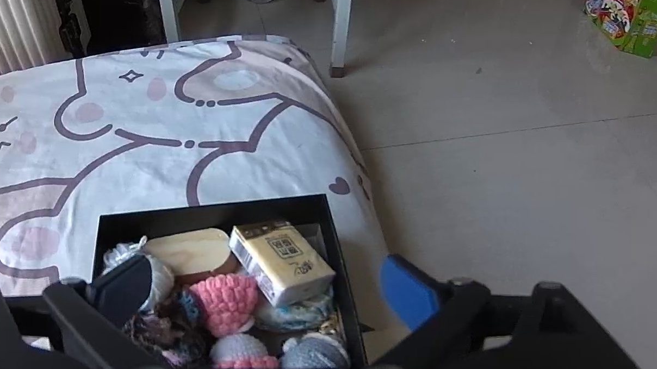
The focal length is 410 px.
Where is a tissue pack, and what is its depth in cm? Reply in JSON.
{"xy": [283, 262], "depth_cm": 30.6}
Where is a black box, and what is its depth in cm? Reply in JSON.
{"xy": [341, 280], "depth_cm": 30.4}
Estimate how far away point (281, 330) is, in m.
0.31
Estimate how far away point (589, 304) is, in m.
0.48
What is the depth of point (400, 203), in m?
0.63
